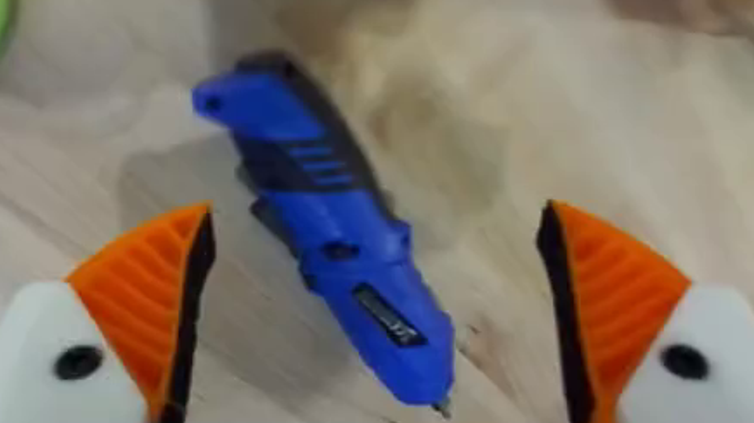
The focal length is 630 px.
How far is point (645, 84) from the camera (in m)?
0.347
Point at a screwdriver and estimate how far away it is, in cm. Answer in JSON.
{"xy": [326, 260], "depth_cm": 28.3}
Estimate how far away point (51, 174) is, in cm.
26.9
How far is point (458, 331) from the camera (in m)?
0.374
